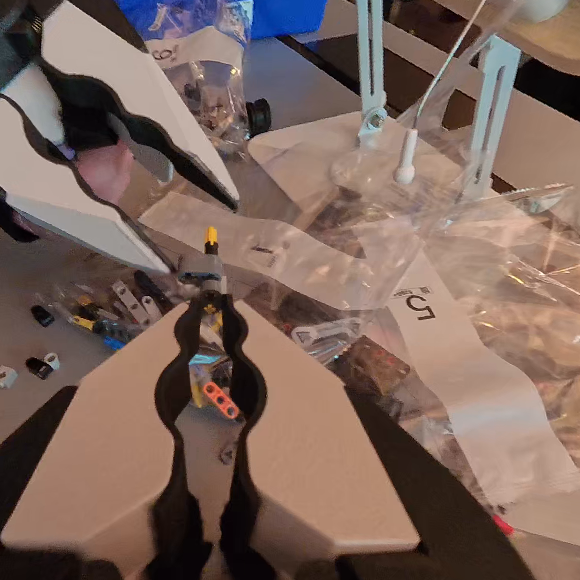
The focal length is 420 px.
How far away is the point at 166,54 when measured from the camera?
0.431 meters

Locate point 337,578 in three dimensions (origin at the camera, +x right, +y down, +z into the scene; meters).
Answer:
(0.006, 0.040, 0.056)

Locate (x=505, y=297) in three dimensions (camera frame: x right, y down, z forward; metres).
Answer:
(0.128, 0.008, 0.297)

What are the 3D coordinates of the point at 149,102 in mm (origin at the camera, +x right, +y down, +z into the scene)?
(-53, -67, 155)

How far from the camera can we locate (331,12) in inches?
28.22

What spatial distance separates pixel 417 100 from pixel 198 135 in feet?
1.474

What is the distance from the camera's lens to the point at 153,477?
0.066m

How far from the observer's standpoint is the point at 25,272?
0.931ft

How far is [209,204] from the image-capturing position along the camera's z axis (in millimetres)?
333

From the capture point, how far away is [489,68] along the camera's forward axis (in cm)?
27.8

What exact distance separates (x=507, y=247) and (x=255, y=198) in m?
0.188

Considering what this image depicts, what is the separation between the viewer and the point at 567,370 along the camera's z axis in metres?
0.276

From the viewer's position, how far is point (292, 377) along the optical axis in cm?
9.7

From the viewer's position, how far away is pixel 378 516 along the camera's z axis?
6.7 centimetres
